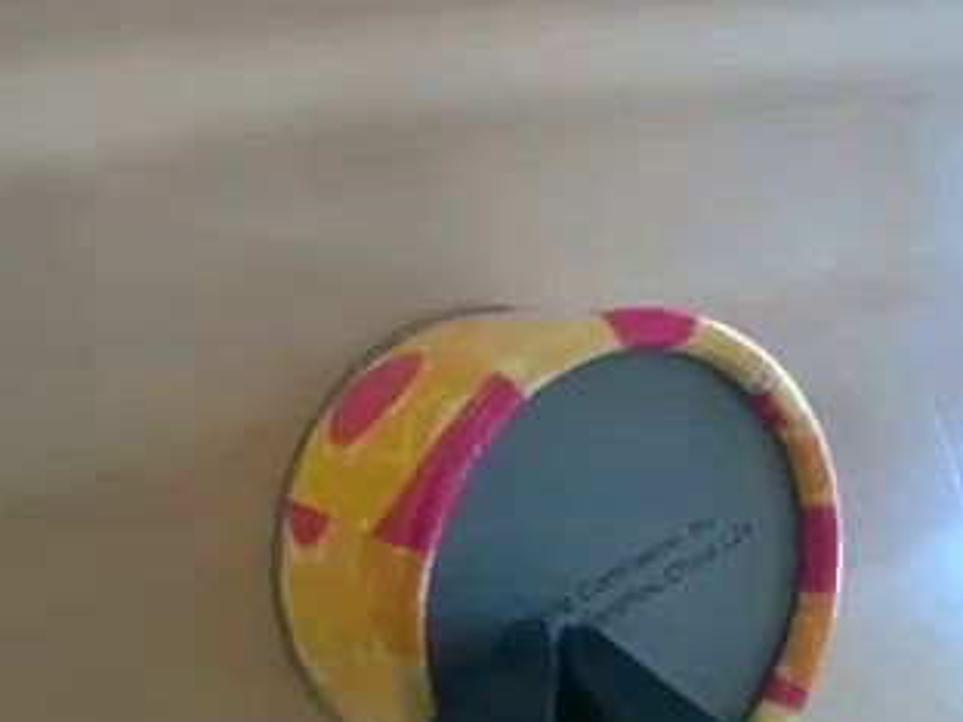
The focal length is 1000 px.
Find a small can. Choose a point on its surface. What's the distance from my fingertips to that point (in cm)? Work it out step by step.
Where the fingertips would meet: pixel (542, 666), depth ≈ 11.0 cm
Small can: pixel (560, 467), depth ≈ 10.8 cm
Forward = object depth - fingertip depth = 10.8 - 11.0 = -0.2 cm
Right of the fingertips ≈ 0.2 cm
Down from the fingertips ≈ -2.2 cm
Distance = √(forward² + right² + down²) = √((-0.2)² + 0.2² + (-2.2)²) = 2.2 cm
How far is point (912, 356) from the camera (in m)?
0.155
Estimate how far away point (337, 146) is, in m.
0.108
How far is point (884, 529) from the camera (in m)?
0.161
